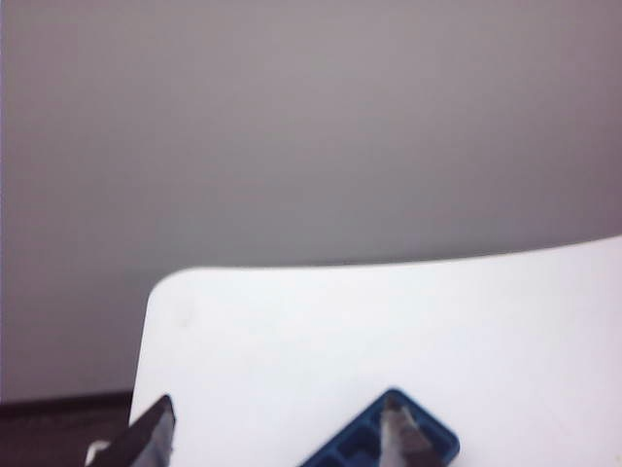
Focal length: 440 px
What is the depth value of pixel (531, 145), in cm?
84.6 cm
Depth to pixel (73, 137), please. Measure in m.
0.671 m
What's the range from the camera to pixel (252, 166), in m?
0.759 m
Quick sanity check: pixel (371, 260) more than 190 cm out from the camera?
no
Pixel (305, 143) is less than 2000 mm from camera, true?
yes
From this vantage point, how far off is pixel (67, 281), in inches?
32.8 in
